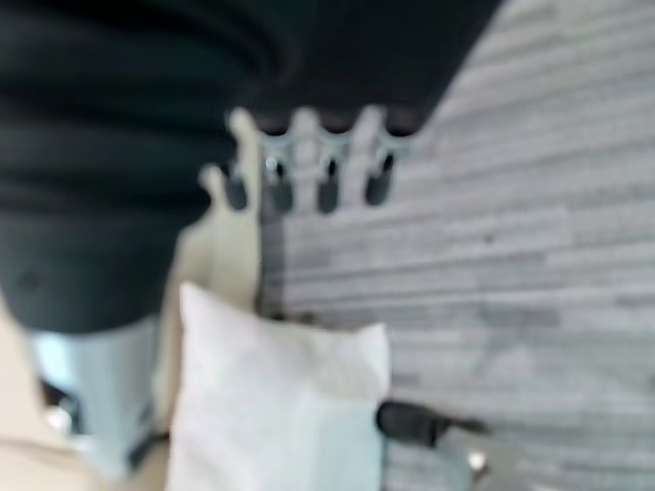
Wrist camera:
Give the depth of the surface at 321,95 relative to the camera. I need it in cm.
8.1 centimeters
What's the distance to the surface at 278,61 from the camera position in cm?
6.9 centimeters
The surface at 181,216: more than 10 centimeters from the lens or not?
Nope
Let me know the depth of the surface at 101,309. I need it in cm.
8.9 centimeters
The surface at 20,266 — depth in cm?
7.6 centimeters
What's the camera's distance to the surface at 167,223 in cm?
8.1 centimeters
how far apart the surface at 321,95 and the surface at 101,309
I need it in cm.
8.1 centimeters
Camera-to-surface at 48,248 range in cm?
7.3 centimeters
